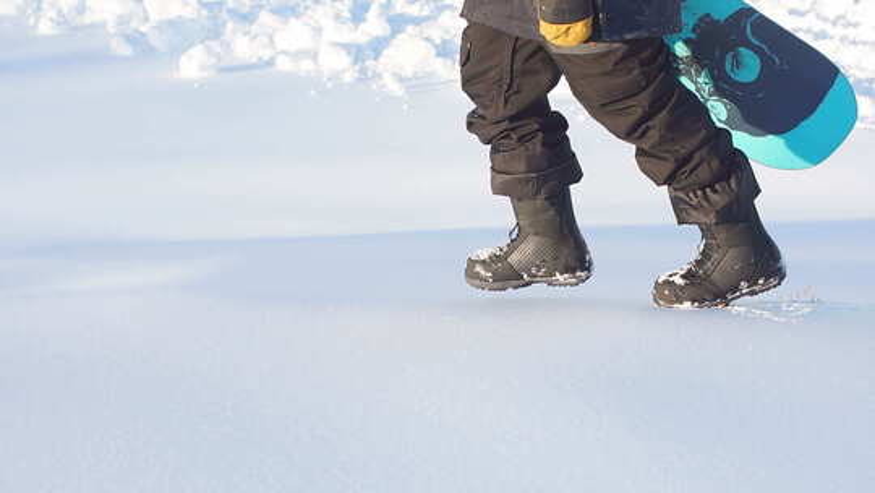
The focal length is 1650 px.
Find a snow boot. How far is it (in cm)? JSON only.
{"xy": [723, 268], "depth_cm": 374.7}
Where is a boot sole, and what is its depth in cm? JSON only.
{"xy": [729, 295], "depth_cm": 373.9}
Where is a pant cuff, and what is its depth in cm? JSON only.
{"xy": [537, 182], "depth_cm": 380.2}
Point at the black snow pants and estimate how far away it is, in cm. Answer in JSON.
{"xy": [610, 101], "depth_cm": 354.0}
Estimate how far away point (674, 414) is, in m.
2.966
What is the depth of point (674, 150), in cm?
360.7
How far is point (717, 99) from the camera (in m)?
4.083
